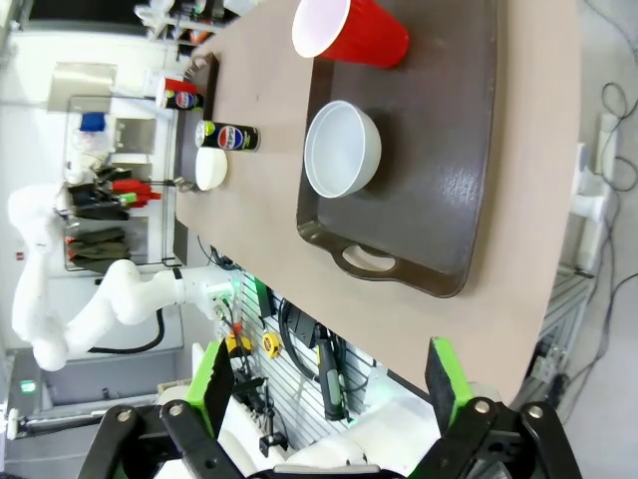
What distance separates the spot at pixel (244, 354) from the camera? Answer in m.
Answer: 1.064 m
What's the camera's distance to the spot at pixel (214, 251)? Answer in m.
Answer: 1.186 m
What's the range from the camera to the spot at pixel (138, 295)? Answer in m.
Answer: 0.930 m
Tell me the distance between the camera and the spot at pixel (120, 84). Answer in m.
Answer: 3.497 m
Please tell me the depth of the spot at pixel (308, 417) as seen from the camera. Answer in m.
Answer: 0.841 m
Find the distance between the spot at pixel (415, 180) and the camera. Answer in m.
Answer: 0.383 m
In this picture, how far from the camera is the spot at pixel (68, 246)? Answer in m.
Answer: 3.558 m
